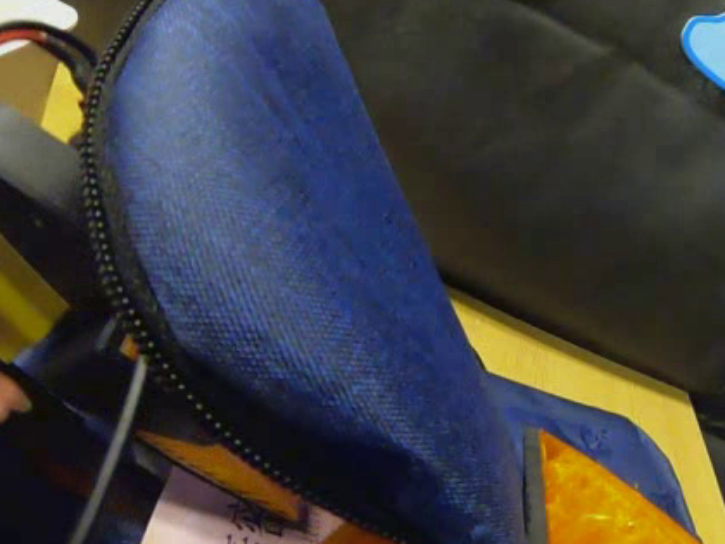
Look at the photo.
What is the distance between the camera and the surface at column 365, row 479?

About 89mm from the camera.

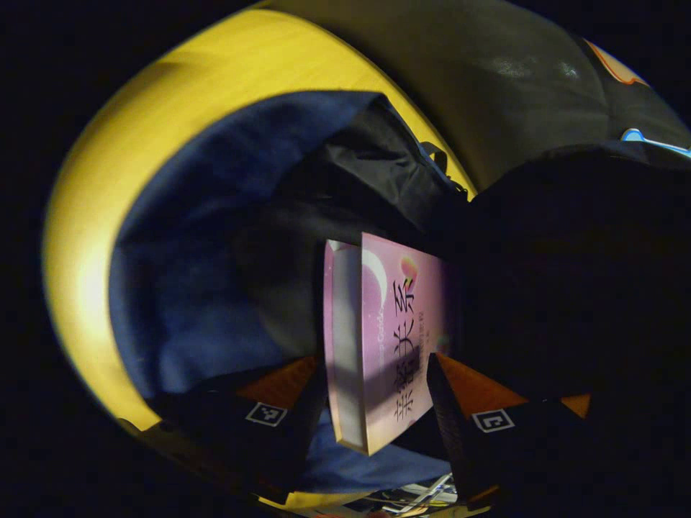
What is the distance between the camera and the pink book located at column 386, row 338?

About 109mm from the camera.

